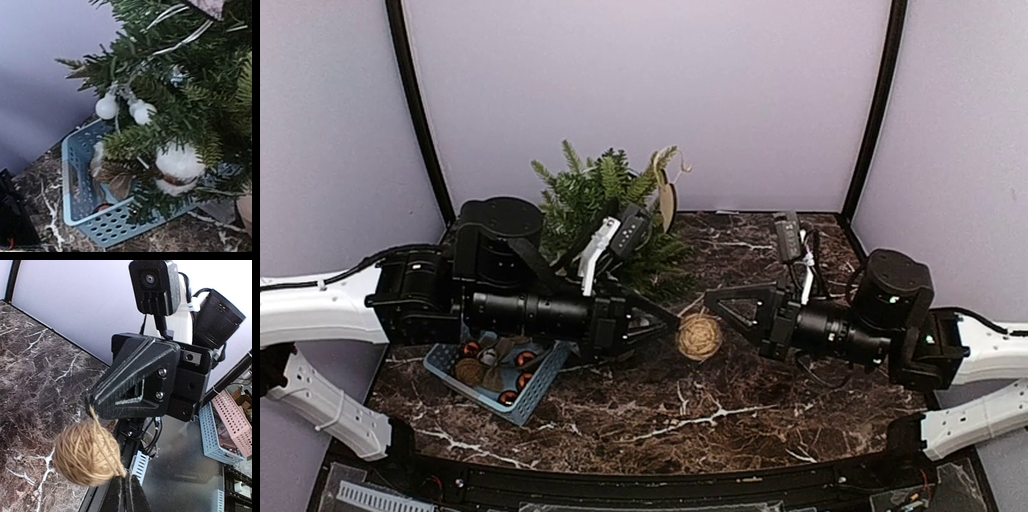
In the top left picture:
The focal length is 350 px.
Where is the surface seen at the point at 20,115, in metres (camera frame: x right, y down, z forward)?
(-0.235, -0.022, 0.768)

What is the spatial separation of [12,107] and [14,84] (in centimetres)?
5.2

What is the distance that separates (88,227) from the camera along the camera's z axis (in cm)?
45.9

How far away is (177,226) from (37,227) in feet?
0.861

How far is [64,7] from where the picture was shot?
739mm

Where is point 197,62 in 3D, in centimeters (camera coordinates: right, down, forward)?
(5.0, -4.3, 24.2)

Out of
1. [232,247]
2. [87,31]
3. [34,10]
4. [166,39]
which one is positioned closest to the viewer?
[166,39]

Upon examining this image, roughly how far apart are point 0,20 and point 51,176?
0.340m

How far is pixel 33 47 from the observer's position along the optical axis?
733mm

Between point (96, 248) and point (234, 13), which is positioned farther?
point (96, 248)

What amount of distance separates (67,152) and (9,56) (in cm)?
27.7

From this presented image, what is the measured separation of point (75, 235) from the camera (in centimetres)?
54.6

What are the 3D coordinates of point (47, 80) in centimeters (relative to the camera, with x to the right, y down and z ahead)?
(-17.6, -10.2, 77.4)

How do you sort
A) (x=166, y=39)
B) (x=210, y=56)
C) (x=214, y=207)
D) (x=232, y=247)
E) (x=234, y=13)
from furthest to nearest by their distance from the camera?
(x=214, y=207) > (x=232, y=247) > (x=210, y=56) > (x=234, y=13) > (x=166, y=39)

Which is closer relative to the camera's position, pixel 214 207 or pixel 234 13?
pixel 234 13

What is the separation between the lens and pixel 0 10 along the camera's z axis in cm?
66.9

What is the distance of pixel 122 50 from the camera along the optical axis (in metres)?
0.178

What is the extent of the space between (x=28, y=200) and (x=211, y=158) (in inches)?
21.15

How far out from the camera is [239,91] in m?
0.205

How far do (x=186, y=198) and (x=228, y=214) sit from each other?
206 mm

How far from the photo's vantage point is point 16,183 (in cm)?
73.3

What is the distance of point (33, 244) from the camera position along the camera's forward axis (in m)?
0.567
